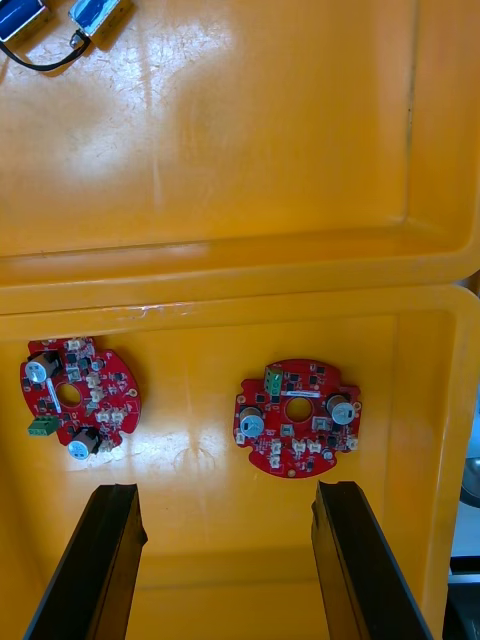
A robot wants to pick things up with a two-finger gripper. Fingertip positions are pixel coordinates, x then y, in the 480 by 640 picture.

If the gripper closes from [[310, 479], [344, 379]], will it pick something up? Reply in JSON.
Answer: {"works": true}

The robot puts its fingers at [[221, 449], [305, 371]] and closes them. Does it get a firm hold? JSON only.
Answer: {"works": true}

